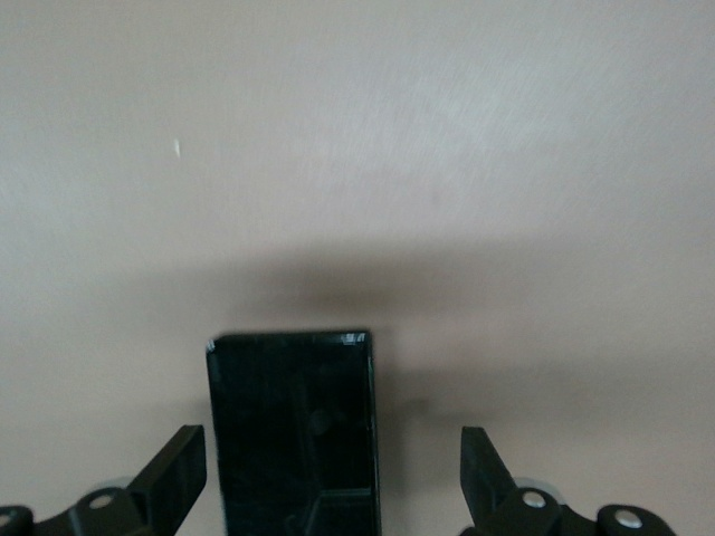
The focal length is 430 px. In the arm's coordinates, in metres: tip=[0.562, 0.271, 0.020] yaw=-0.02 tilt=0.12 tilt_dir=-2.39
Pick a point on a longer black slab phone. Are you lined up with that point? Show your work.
Longer black slab phone: pixel (293, 429)
Where the gripper would land: (338, 420)
Error right in the picture ≈ -0.019 m
Error up in the picture ≈ -0.004 m
Picture right, in the arm's axes = (cos(yaw), sin(yaw)) = (cos(-0.02), sin(-0.02)) = (1.000, -0.020)
Picture up, in the arm's axes = (-sin(yaw), cos(yaw)) = (0.020, 1.000)
Move = error right × picture right + error up × picture up = -0.019 × (1.000, -0.020) + (-0.004) × (0.020, 1.000) = (-0.019, -0.004) m
Target = tip + move = (0.562, 0.271) + (-0.019, -0.004) = (0.543, 0.267) m
Length of the move = √((-0.019)² + (-0.004)²) = 0.019 m
Lined up (within 0.02 m)? 0.019 < 0.02, so yes
